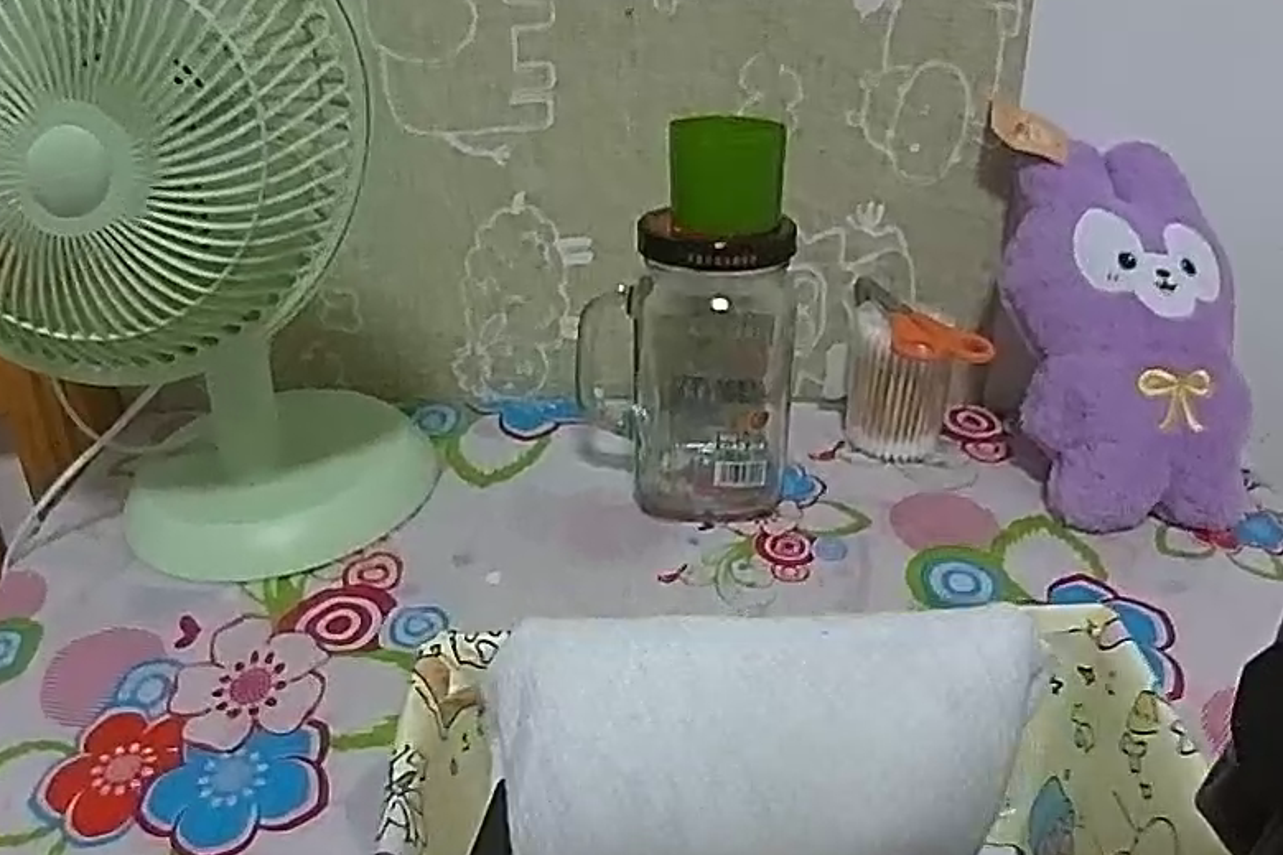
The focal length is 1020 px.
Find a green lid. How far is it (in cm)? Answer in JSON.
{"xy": [722, 154], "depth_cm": 40.7}
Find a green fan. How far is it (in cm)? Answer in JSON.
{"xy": [117, 101], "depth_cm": 28.1}
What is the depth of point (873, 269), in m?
0.571
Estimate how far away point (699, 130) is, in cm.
40.8
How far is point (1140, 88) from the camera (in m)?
0.509
